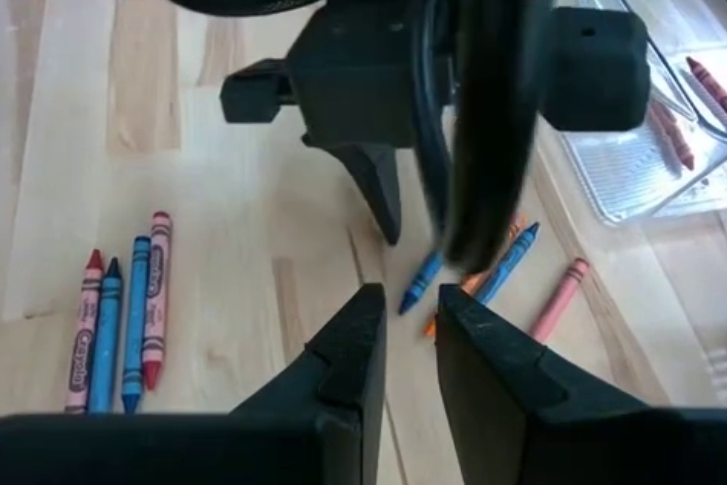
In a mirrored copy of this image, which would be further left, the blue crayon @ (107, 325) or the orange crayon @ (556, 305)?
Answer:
The orange crayon
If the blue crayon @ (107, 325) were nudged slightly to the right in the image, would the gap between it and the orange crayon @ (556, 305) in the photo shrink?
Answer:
Yes
